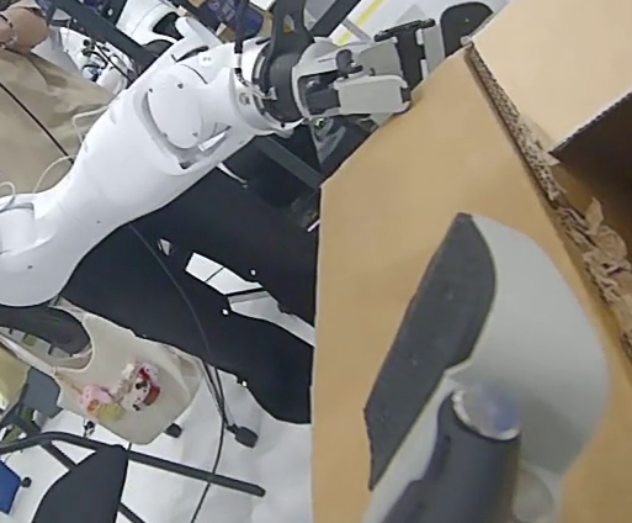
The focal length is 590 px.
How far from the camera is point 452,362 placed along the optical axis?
88 mm

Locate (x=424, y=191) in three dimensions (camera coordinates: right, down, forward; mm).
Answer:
(50, -31, 308)

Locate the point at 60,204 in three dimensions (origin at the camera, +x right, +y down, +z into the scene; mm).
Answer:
(-283, -52, 615)

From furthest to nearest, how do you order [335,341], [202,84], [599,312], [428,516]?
[202,84] → [335,341] → [599,312] → [428,516]

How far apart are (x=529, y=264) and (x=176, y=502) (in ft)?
6.307

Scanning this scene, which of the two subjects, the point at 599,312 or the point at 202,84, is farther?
the point at 202,84

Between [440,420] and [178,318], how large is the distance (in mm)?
992

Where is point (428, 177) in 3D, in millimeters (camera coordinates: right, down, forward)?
(53, -38, 311)

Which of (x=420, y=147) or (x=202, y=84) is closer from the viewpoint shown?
(x=420, y=147)

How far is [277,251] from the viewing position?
1.190 metres

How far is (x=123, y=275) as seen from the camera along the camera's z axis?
3.182 feet

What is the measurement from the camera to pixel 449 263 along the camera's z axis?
3.94 inches

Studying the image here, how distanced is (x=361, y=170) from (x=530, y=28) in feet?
0.383

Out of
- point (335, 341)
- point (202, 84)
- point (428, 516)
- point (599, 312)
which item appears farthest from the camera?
point (202, 84)

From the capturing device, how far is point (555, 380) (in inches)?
3.41

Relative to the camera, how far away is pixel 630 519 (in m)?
0.169

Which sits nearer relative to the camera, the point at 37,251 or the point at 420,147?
the point at 420,147

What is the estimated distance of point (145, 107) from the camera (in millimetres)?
549

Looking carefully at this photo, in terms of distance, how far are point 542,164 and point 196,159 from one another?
0.373m

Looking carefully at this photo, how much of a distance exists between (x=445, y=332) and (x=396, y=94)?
0.943 ft

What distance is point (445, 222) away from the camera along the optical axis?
28.4 cm

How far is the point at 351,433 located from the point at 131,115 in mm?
410

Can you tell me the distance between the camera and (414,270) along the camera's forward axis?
0.280 metres
